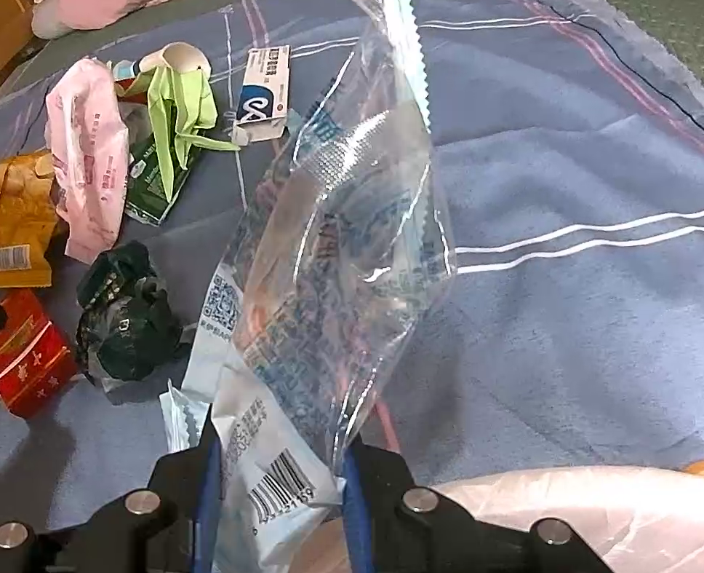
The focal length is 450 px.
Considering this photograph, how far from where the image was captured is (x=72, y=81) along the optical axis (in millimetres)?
226

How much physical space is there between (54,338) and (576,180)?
34.3cm

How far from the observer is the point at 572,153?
280mm

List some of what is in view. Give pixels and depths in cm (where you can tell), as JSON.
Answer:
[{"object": "dark green crumpled wrapper", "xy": [126, 319], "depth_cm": 19.3}, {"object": "carton", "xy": [28, 356], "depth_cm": 21.5}, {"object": "light green wrapper", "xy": [181, 116], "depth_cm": 28.4}, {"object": "clear crinkled plastic bag", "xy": [341, 239]}]

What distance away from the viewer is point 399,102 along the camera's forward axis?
0.350 ft

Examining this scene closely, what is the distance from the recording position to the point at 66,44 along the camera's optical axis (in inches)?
26.54

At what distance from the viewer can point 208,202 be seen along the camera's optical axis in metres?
0.296

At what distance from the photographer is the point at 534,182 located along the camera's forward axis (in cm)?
26.8

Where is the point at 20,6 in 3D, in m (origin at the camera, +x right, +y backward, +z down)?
(-0.736, -0.677, -0.680)

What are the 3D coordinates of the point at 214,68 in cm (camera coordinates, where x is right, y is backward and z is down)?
(-14.0, -42.4, -23.6)

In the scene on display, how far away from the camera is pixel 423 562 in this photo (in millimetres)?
65

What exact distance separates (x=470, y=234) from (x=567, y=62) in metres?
0.252

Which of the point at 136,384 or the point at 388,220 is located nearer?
the point at 388,220

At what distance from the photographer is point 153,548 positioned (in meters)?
0.061

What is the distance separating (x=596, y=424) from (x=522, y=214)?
12.9 cm

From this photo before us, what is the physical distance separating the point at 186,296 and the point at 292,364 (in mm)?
167

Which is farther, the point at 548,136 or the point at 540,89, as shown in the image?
the point at 540,89

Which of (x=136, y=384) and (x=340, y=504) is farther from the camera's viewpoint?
(x=136, y=384)
